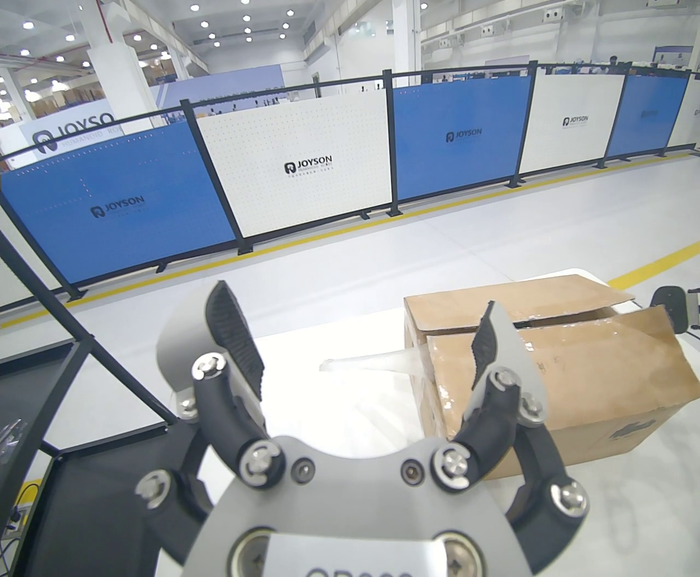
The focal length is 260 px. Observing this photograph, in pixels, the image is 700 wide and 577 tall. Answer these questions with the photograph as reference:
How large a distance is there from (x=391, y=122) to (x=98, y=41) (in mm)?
4761

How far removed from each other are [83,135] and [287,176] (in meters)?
1.45

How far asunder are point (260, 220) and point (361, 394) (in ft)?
7.11

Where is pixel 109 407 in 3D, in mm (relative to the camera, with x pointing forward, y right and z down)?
(1213, -1230, 589)

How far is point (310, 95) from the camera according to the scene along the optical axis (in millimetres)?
1951

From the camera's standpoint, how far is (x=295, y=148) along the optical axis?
2064mm

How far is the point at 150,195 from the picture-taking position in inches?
75.20

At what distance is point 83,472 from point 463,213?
2.81 meters

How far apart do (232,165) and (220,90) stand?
223.1 cm

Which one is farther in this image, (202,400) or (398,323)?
(398,323)

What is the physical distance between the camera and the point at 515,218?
228.7 cm

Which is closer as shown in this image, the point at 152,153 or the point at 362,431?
the point at 362,431

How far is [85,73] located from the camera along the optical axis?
3.69 metres

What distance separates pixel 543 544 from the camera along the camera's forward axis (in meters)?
0.05

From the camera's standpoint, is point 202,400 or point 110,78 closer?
point 202,400

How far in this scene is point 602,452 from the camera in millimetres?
330

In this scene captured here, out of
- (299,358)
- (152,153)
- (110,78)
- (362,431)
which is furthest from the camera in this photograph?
(110,78)

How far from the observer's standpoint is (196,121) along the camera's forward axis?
5.754ft

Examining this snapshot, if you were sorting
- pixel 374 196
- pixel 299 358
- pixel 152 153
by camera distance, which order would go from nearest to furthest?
pixel 299 358, pixel 152 153, pixel 374 196

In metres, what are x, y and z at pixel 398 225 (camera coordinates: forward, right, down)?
(2.437, 0.385, -0.587)

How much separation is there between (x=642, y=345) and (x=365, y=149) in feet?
7.61

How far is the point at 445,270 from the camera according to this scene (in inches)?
70.81

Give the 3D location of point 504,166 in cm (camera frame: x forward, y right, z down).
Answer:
(271.2, 154.9, -129.3)
